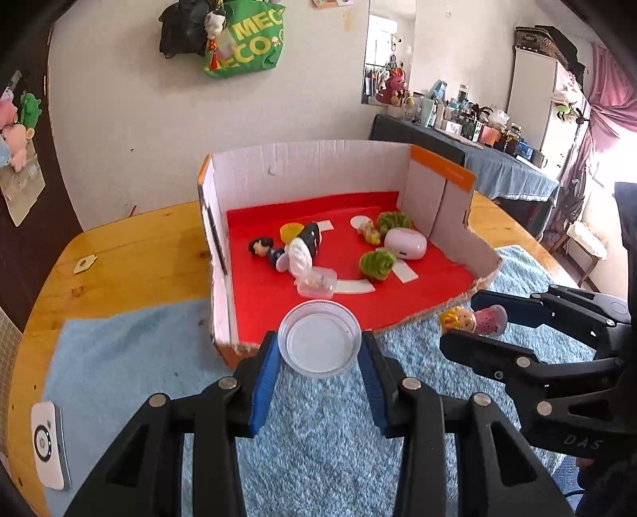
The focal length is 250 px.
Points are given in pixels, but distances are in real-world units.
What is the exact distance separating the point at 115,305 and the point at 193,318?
124mm

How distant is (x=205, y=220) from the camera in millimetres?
180

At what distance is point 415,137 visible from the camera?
0.888 m

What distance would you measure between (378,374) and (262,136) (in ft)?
4.164

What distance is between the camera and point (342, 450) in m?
0.136

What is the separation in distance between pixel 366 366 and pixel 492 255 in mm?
213

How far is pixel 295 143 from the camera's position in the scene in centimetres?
26.8

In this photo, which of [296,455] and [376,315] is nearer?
[296,455]

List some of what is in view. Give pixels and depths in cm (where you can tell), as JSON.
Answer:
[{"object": "black-and-white doll", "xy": [299, 247], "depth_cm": 23.6}, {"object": "clear round plastic lid", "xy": [319, 337]}, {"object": "clear small case", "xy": [317, 282]}, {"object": "cardboard box", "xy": [315, 167], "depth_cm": 29.5}, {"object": "wooden table", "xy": [131, 255], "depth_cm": 28.1}, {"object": "pink oval case", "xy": [405, 246], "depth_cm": 26.2}]

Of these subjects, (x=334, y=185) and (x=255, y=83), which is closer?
(x=334, y=185)

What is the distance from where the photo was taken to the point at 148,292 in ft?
0.765

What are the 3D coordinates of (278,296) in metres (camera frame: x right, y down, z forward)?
(-0.039, 0.019, 0.229)

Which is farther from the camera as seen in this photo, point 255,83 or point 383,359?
point 255,83

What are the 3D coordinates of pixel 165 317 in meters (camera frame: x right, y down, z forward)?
(-0.153, 0.041, 0.206)

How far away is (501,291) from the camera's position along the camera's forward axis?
0.248 metres

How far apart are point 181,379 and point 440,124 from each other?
140.8 centimetres

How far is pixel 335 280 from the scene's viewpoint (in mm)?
230

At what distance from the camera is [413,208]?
33.7 cm
